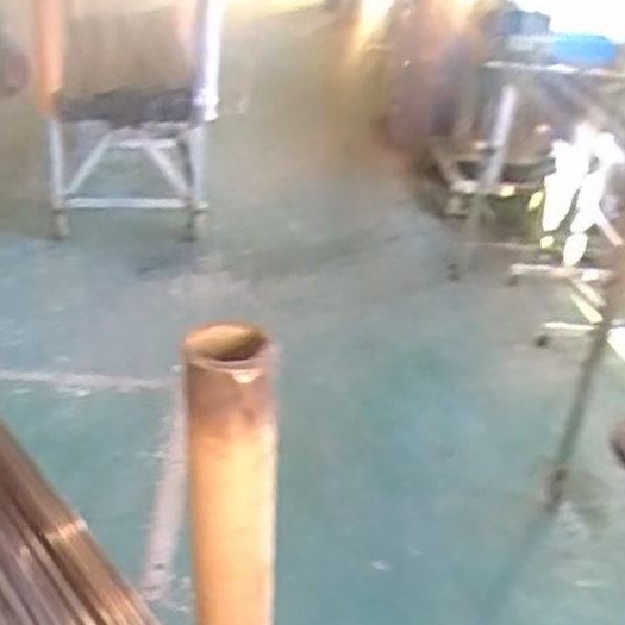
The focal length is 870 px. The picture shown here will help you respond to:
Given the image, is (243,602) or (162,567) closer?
(243,602)

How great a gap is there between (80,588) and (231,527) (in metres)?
0.38

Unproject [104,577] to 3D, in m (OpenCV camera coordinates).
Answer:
(-0.278, 0.354, 1.134)

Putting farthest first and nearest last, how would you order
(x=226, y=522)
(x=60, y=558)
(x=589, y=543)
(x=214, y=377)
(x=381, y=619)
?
(x=589, y=543), (x=381, y=619), (x=60, y=558), (x=226, y=522), (x=214, y=377)

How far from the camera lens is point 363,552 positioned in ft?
6.75

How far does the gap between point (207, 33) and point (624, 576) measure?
5.782 feet

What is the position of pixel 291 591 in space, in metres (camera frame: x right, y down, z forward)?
(-0.048, 0.627, 1.937)

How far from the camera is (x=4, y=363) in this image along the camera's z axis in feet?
8.49

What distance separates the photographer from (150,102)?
8.520 feet

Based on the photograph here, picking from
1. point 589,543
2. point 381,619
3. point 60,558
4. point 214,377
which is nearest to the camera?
point 214,377

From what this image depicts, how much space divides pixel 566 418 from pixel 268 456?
1772mm

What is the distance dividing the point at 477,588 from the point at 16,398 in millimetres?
1363

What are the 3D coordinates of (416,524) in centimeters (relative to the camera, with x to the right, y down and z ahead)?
(25.8, 52.9, 217.7)

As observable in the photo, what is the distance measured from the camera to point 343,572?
1995 mm

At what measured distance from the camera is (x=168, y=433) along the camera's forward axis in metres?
2.29

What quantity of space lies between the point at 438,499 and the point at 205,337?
1.58m

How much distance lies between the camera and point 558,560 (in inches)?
83.61

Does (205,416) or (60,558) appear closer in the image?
(205,416)

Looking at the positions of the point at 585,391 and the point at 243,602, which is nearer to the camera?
the point at 243,602

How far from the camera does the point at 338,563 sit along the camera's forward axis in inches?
79.17

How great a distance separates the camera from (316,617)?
187.5 centimetres

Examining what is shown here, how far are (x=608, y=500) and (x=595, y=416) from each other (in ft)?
0.88

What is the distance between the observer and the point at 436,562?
6.785 feet
